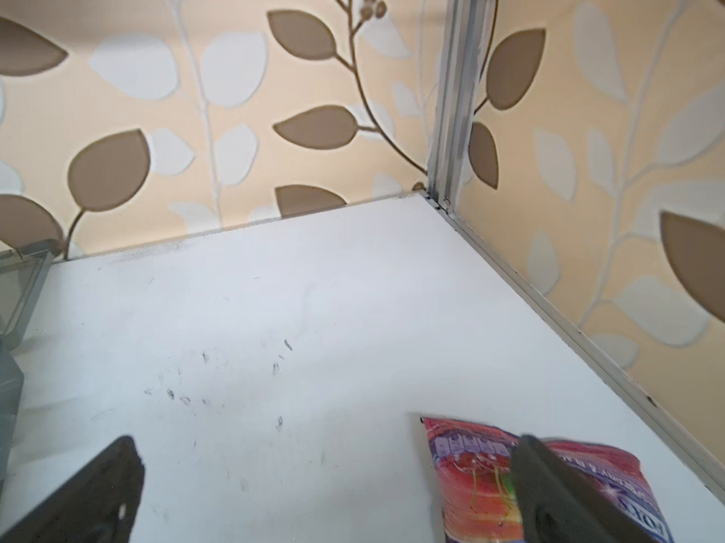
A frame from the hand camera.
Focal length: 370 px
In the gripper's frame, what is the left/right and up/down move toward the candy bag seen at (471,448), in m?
0.084m right and 0.101m down.

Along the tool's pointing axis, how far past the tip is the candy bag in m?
About 0.081m.

